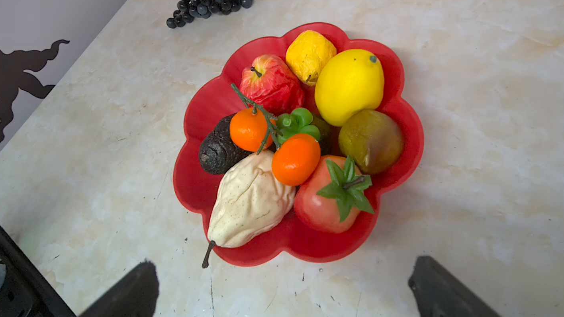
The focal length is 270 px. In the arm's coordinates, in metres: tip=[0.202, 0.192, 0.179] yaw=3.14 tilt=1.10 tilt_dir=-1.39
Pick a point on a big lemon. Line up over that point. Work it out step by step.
Big lemon: pixel (352, 81)
Spot straight below the gripper: (353, 302)
Gap right in the picture ≈ 0.031 m
Gap up in the picture ≈ 0.151 m
Picture right, in the arm's axes = (cos(yaw), sin(yaw)) = (cos(3.14), sin(3.14)) = (-1.000, 0.002)
Picture up, in the arm's axes = (-sin(yaw), cos(yaw)) = (-0.002, -1.000)
Move = gap right · picture right + gap up · picture up = 0.031 · (-1.000, 0.002) + 0.151 · (-0.002, -1.000) = (-0.031, -0.151) m
Target = tip + move = (0.202, 0.192) + (-0.031, -0.151) = (0.171, 0.041) m
Distance to move = √((-0.031)² + (-0.151)²) = 0.154 m
Lined up to begin with (within 0.02 m)? 0.154 ≥ 0.02, so no
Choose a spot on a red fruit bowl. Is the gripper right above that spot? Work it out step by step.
Red fruit bowl: pixel (320, 247)
Spot straight below the gripper: (353, 302)
Gap right in the picture ≈ -0.015 m
Gap up in the picture ≈ 0.033 m
Picture right, in the arm's axes = (cos(yaw), sin(yaw)) = (cos(3.14), sin(3.14)) = (-1.000, 0.002)
Picture up, in the arm's axes = (-sin(yaw), cos(yaw)) = (-0.002, -1.000)
Move = gap right · picture right + gap up · picture up = -0.015 · (-1.000, 0.002) + 0.033 · (-0.002, -1.000) = (0.015, -0.033) m
Target = tip + move = (0.202, 0.192) + (0.015, -0.033) = (0.217, 0.159) m
Distance to move = √(0.015² + (-0.033)²) = 0.036 m
Lined up (within 0.02 m)? 0.036 ≥ 0.02, so no
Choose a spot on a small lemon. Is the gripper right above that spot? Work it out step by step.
Small lemon: pixel (312, 49)
Spot straight below the gripper: (353, 302)
Gap right in the picture ≈ -0.004 m
Gap up in the picture ≈ 0.212 m
Picture right, in the arm's axes = (cos(yaw), sin(yaw)) = (cos(3.14), sin(3.14)) = (-1.000, 0.002)
Picture up, in the arm's axes = (-sin(yaw), cos(yaw)) = (-0.002, -1.000)
Move = gap right · picture right + gap up · picture up = -0.004 · (-1.000, 0.002) + 0.212 · (-0.002, -1.000) = (0.004, -0.212) m
Target = tip + move = (0.202, 0.192) + (0.004, -0.212) = (0.206, -0.020) m
Distance to move = √(0.004² + (-0.212)²) = 0.212 m
Lined up (within 0.02 m)? 0.212 ≥ 0.02, so no
